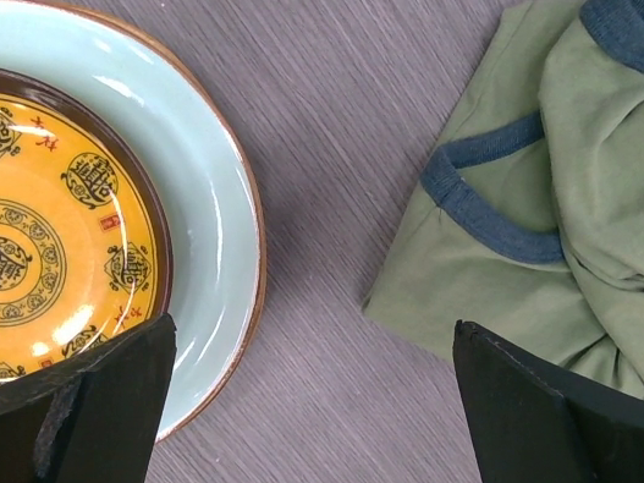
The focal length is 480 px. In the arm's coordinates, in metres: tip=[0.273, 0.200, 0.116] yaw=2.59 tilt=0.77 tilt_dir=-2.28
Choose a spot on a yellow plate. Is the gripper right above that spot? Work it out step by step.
Yellow plate: pixel (48, 237)
Where the gripper would land: (286, 285)
Error right in the image ≈ -0.105 m
Error up in the image ≈ 0.026 m
Image right, in the arm's axes = (cos(yaw), sin(yaw)) = (cos(2.59), sin(2.59)) = (-0.852, 0.524)
Image up, in the arm's axes = (-sin(yaw), cos(yaw)) = (-0.524, -0.852)
Move = error right × image right + error up × image up = -0.105 × (-0.852, 0.524) + 0.026 × (-0.524, -0.852) = (0.076, -0.077) m
Target = tip + move = (0.273, 0.200) + (0.076, -0.077) = (0.349, 0.123) m
Length of the move = √(0.076² + (-0.077)²) = 0.108 m
Lined up (within 0.02 m)? 0.108 ≥ 0.02, so no
